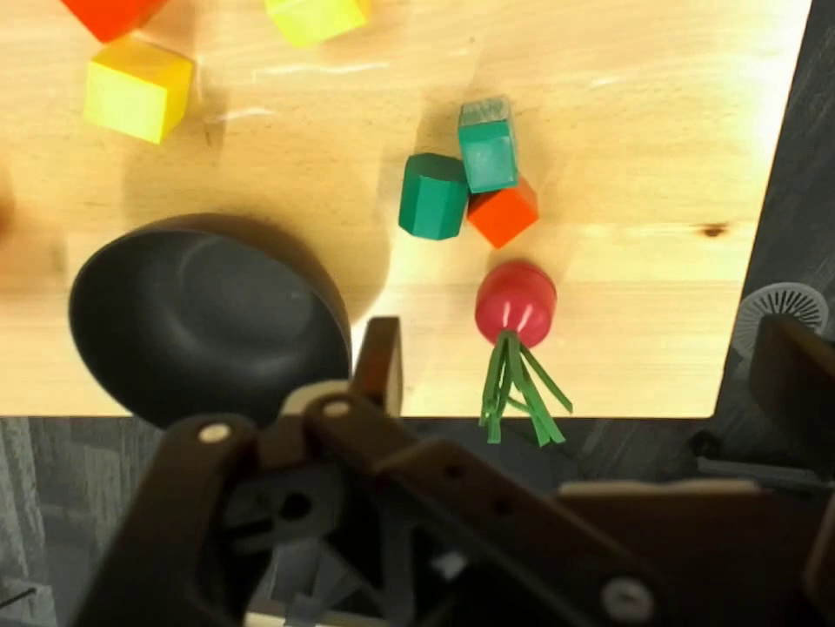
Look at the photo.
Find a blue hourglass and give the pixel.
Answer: No blue hourglass visible.
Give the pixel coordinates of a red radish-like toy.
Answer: (x=514, y=300)
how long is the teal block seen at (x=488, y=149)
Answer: 5.1 centimeters.
